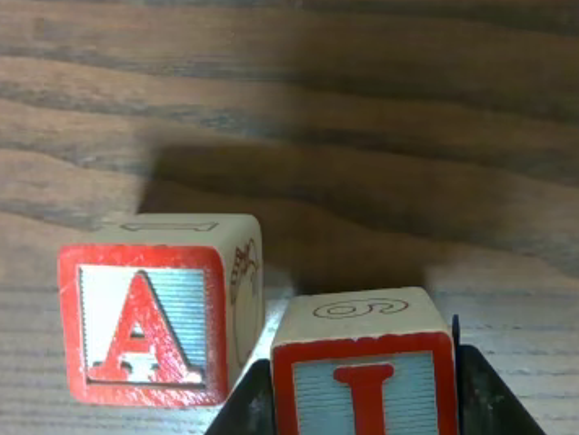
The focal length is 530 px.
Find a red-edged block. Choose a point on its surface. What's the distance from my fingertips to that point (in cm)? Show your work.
Where the fingertips would meet: at (349, 405), depth ≈ 9.5 cm
Red-edged block: at (365, 385), depth ≈ 8.4 cm
Forward = object depth − fingertip depth = 8.4 − 9.5 = -1.1 cm
Right of the fingertips ≈ 0.2 cm
Down from the fingertips ≈ -0.7 cm
Distance = √(forward² + right² + down²) = √((-1.1)² + 0.2² + (-0.7)²) = 1.3 cm
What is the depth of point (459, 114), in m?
0.114
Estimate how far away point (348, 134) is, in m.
0.115
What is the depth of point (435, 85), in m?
0.113
